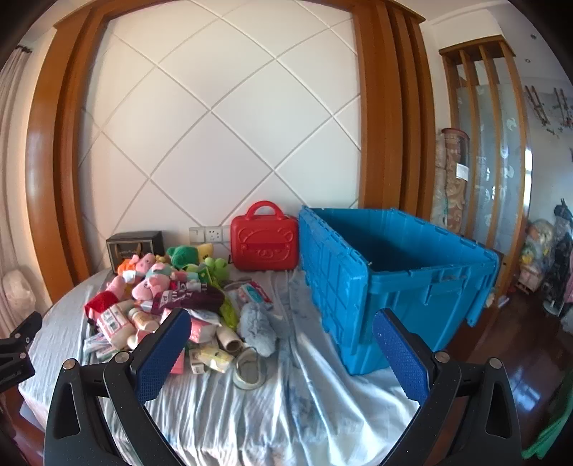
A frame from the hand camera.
Of the grey-blue fluffy toy at (256, 332) and the round counter at (251, 412), the camera is farther from the grey-blue fluffy toy.
When the surface at (444, 360) and the surface at (230, 185) are compared by distance to the camera, the closer is the surface at (444, 360).
A straight line from the handle at (265, 204) to the grey-blue fluffy toy at (256, 332) would be 58.2 cm long.
The handle at (265, 204) sits 92.5 cm from the camera.
The depth of the surface at (269, 100) is 87.6 cm.
